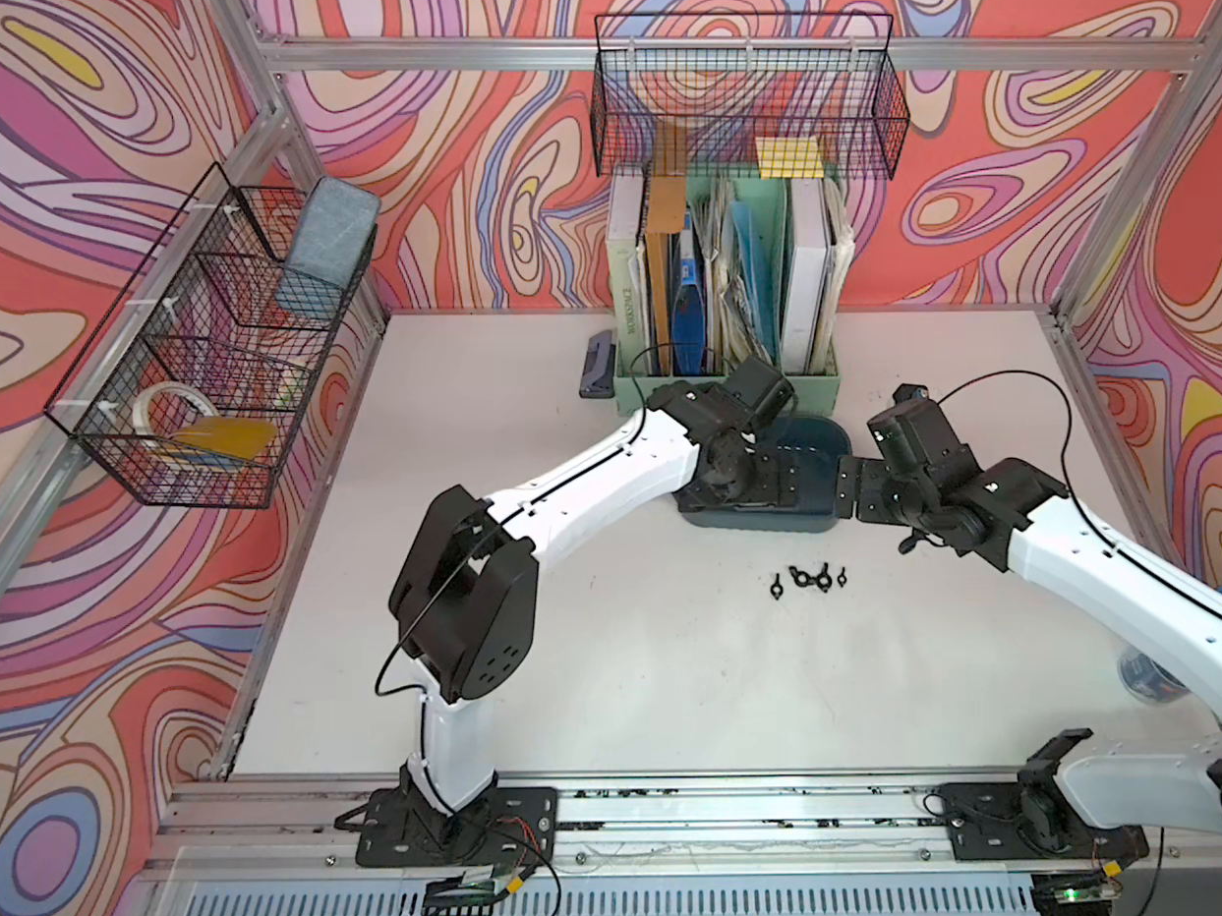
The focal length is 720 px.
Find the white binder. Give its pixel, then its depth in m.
(807, 243), 0.938 m
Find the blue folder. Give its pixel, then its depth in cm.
(689, 311), 97.8 cm
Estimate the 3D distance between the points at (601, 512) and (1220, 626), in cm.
41.5
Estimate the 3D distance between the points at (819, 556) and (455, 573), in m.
0.59
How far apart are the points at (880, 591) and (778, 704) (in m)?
0.19
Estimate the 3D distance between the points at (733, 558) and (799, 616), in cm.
11.4
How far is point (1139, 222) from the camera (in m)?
1.08
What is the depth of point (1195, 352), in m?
0.95
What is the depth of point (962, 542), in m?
0.58
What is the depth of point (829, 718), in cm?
82.6
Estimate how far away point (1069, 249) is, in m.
1.18
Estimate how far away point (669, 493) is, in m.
0.61
